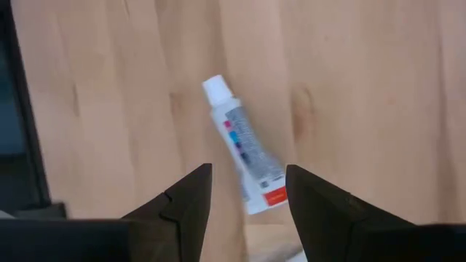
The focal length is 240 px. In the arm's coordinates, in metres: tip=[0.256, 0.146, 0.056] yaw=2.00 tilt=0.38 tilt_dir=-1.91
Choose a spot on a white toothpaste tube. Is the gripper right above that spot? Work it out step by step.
White toothpaste tube: at (244, 154)
Where the gripper would land: (271, 148)
Gap right in the image ≈ -0.017 m
Gap up in the image ≈ -0.002 m
Image right, in the arm's axes = (cos(yaw), sin(yaw)) = (cos(2.00), sin(2.00)) = (-0.416, 0.909)
Image up, in the arm's axes = (-sin(yaw), cos(yaw)) = (-0.909, -0.416)
Move = gap right * image right + gap up * image up = -0.017 * (-0.416, 0.909) + (-0.002) * (-0.909, -0.416) = (0.009, -0.015) m
Target = tip + move = (0.256, 0.146) + (0.009, -0.015) = (0.265, 0.131) m
Distance to move = sqrt(0.009^2 + (-0.015)^2) = 0.017 m
Lined up (within 0.02 m)? 0.017 < 0.02, so yes
